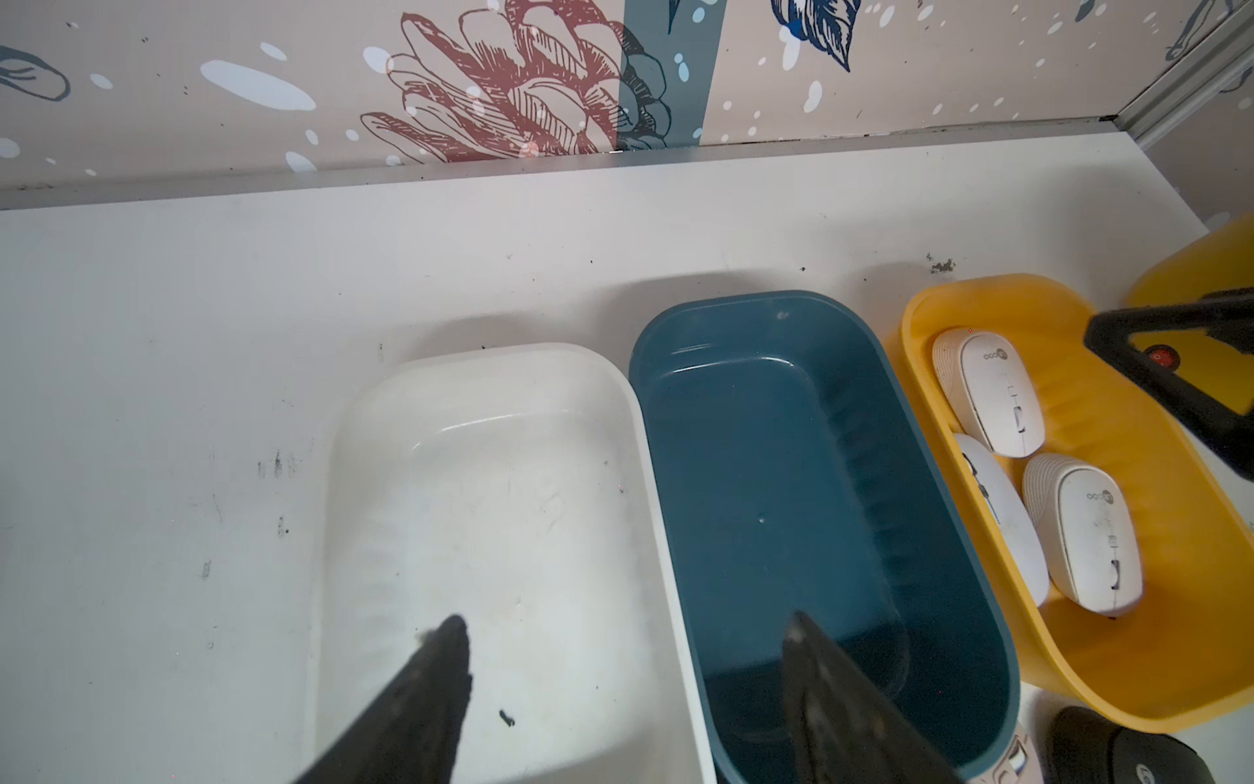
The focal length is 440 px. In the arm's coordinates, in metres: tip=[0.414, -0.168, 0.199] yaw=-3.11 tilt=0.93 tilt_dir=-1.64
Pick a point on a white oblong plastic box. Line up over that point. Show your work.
White oblong plastic box: at (494, 515)
Where the gripper would land: (585, 620)
Offset right in the image ≈ -0.058 m
Offset up in the image ≈ 0.055 m
Image right, in the arm's axes = (cos(yaw), sin(yaw)) = (cos(-3.11), sin(-3.11)) = (-1.000, -0.032)
Image up, in the arm's axes = (-sin(yaw), cos(yaw)) = (0.032, -1.000)
Move = offset right · image right + offset up · image up = -0.058 · (-1.000, -0.032) + 0.055 · (0.032, -1.000) = (0.060, -0.053) m
New position = tip + move = (0.414, -0.168) + (0.060, -0.053) = (0.474, -0.221) m
Length of the move = √(0.060² + (-0.053)²) = 0.080 m
Lined up before moving (within 0.02 m)? 0.080 ≥ 0.02, so no
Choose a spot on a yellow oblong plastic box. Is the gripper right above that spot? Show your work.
Yellow oblong plastic box: at (1094, 665)
Where the gripper would land: (585, 620)
Offset right in the image ≈ 0.315 m
Offset up in the image ≈ -0.026 m
Image right, in the arm's axes = (cos(yaw), sin(yaw)) = (cos(-3.11), sin(-3.11)) = (-1.000, -0.032)
Image up, in the arm's axes = (-sin(yaw), cos(yaw)) = (0.032, -1.000)
Move = offset right · image right + offset up · image up = 0.315 · (-1.000, -0.032) + (-0.026) · (0.032, -1.000) = (-0.316, 0.016) m
New position = tip + move = (0.414, -0.168) + (-0.316, 0.016) = (0.098, -0.152) m
Length of the move = √((-0.316)² + 0.016²) = 0.316 m
Lined up (within 0.02 m)? 0.316 ≥ 0.02, so no
